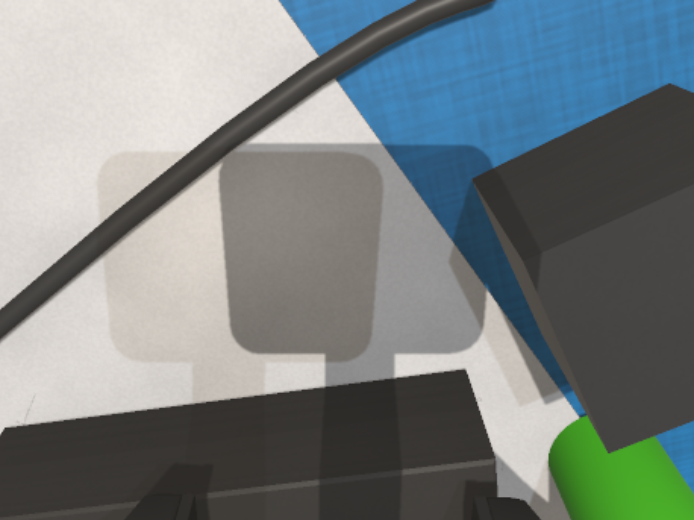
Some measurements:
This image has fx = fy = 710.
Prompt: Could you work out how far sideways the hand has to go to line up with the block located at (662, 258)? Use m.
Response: 0.05 m to the right, approximately.

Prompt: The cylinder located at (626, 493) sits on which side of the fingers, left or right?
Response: The answer is right.

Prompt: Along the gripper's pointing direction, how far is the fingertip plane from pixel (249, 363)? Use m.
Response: 0.04 m.

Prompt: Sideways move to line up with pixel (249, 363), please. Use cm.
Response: Looks like 2 cm to the left.

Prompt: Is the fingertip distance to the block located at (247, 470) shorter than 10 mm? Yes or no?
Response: no

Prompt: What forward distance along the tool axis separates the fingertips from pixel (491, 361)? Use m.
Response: Approximately 0.04 m.

